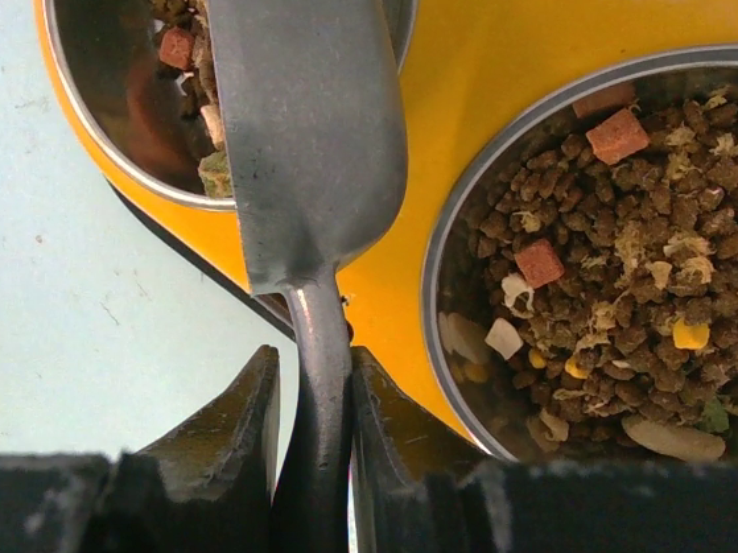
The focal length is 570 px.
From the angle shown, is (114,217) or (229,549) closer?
(229,549)

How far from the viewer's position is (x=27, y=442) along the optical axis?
0.34 metres

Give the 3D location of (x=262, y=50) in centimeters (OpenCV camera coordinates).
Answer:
(-2.1, -4.4, 10.9)

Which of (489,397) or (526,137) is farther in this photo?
(489,397)

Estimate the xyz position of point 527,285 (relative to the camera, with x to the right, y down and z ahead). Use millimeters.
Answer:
(51, 3, 191)

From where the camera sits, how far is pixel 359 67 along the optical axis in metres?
0.12

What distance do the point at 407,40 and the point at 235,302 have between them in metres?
0.15

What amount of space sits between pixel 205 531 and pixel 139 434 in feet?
0.93

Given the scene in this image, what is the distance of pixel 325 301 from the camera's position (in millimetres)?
121

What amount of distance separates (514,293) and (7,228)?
27.3 centimetres

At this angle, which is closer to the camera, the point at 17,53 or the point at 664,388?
the point at 664,388

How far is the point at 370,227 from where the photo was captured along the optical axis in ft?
0.41

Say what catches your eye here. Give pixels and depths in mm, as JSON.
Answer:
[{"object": "yellow feeder", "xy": [490, 91], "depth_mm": 163}, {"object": "grey metal scoop", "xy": [305, 119], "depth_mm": 113}]

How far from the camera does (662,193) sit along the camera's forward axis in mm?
166

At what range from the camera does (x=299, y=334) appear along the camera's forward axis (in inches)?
4.76

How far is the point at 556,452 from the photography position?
20.3cm

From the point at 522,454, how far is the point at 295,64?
0.15m

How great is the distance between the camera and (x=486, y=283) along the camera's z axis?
20.3 cm
